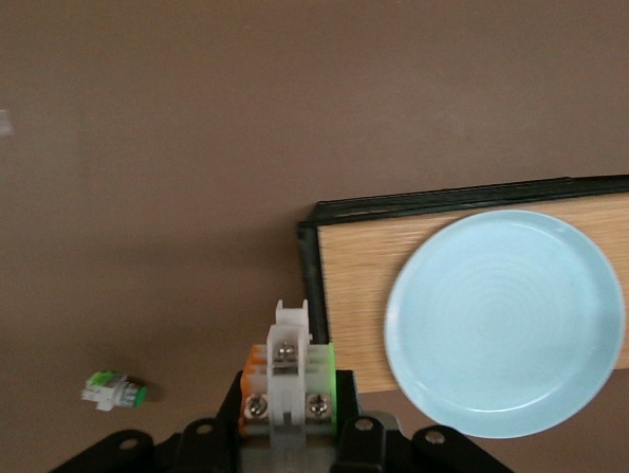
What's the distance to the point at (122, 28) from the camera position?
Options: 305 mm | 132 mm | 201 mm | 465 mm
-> 465 mm
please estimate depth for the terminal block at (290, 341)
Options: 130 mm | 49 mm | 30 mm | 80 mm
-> 130 mm
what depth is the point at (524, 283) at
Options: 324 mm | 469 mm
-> 324 mm
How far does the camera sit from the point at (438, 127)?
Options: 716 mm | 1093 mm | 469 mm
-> 469 mm
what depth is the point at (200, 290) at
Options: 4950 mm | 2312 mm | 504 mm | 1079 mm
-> 504 mm
